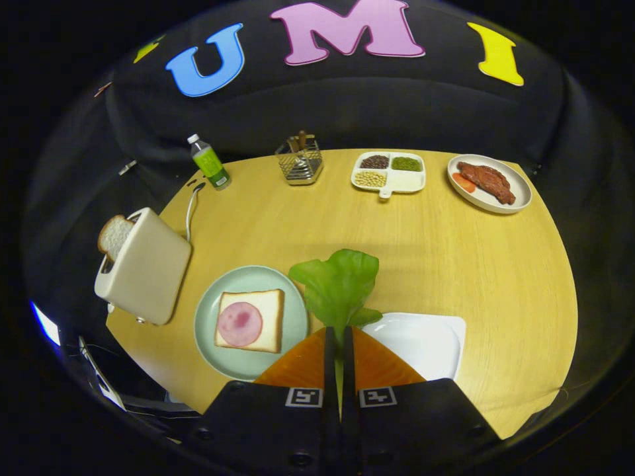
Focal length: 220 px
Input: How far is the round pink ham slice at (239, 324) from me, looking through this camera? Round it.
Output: 28 cm.
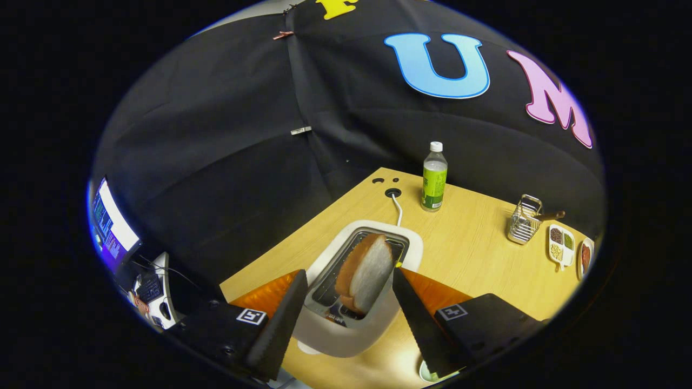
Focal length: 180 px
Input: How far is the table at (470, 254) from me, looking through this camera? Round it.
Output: 34 cm.
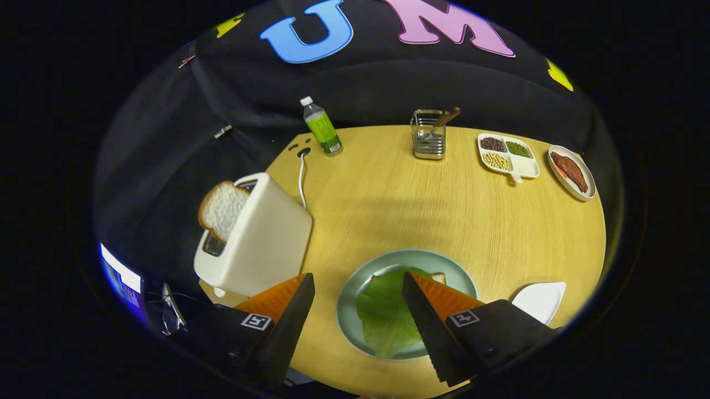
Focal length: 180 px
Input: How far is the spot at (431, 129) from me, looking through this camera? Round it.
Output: 35 cm.
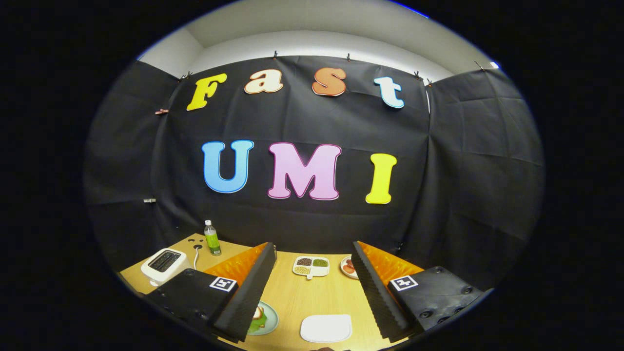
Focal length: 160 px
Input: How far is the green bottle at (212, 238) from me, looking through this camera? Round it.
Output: 62 cm.
